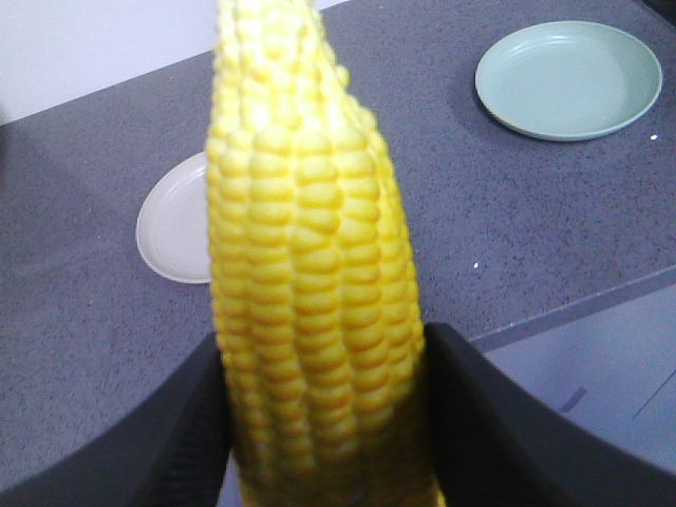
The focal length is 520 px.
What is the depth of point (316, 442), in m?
0.072
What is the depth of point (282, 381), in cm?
9.0
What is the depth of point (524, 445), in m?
0.073
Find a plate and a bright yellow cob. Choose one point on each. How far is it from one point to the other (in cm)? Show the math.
Plate: pixel (560, 79), depth ≈ 62.1 cm
Bright yellow cob: pixel (315, 289), depth ≈ 9.0 cm
Offset in the image plane ≈ 33.7 cm
Depth offset = 62.1 - 9.0 = 53.1 cm
Total distance = √(offset in the image plane² + depth offset²) = √(33.7² + 53.1²) = 62.9 cm
